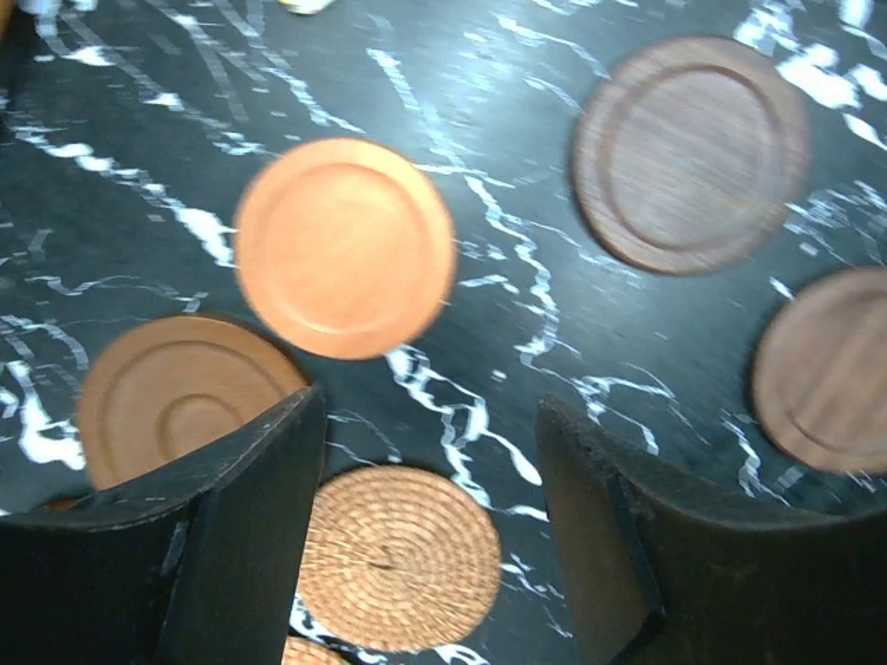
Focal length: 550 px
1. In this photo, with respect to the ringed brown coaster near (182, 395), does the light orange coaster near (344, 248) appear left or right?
Right
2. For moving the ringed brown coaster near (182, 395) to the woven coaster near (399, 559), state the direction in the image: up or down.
Down
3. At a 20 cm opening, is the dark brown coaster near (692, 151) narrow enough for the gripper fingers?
Yes
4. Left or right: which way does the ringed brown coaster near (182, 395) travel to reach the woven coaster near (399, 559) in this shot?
Right
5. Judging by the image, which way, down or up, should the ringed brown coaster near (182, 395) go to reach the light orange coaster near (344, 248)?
Up
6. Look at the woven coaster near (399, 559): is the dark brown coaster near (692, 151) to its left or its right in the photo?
Right
